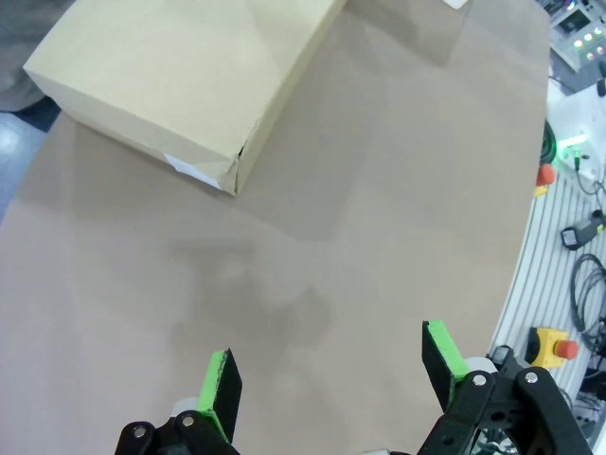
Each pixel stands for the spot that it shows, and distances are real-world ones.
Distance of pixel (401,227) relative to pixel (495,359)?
36cm
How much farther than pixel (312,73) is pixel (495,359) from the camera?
14cm
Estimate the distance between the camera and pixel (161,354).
31cm
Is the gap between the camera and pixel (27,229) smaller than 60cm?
Yes
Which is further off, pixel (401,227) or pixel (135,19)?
Pixel (401,227)
